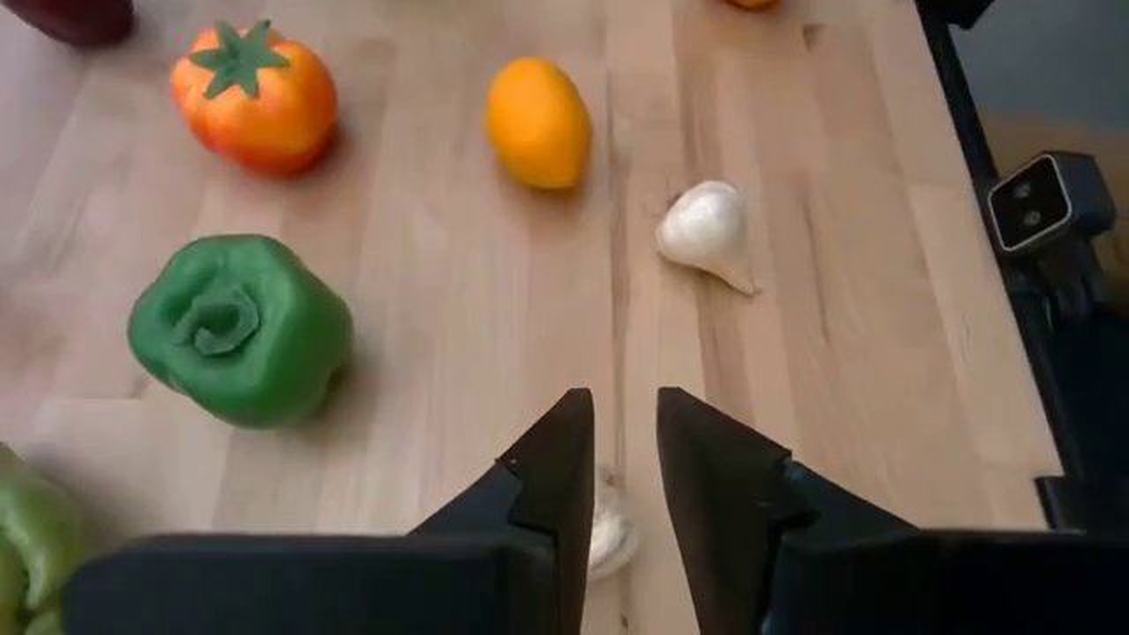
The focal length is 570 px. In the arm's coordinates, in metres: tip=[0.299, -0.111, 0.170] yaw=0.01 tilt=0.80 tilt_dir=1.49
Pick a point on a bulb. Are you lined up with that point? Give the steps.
Bulb: pixel (611, 528)
Going straight down, the gripper lands at: (556, 525)
Gap right in the picture ≈ 0.024 m
Gap up in the picture ≈ -0.002 m
Picture right, in the arm's axes = (cos(yaw), sin(yaw)) = (cos(0.01), sin(0.01)) = (1.000, 0.010)
Picture up, in the arm's axes = (-sin(yaw), cos(yaw)) = (-0.010, 1.000)
Move = gap right * picture right + gap up * picture up = 0.024 * (1.000, 0.010) + (-0.002) * (-0.010, 1.000) = (0.024, -0.002) m
Goal = tip + move = (0.299, -0.111) + (0.024, -0.002) = (0.323, -0.113) m
Distance to move = sqrt(0.024^2 + (-0.002)^2) = 0.024 m
Lined up (within 0.02 m)? 0.024 >= 0.02, so no
